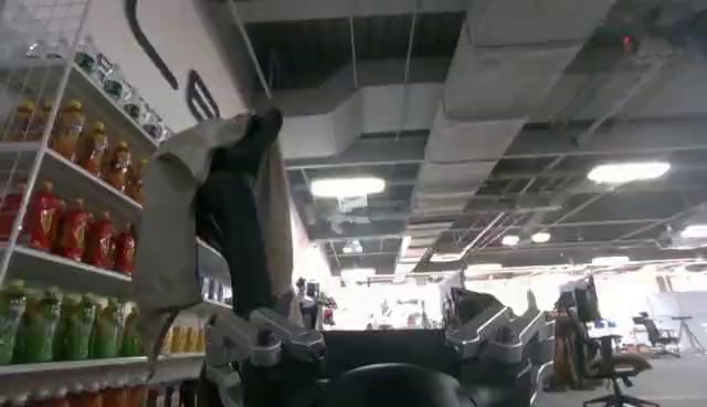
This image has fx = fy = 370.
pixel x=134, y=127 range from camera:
102.1cm.
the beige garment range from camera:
40.0cm.
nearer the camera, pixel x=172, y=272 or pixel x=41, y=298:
Pixel x=172, y=272.
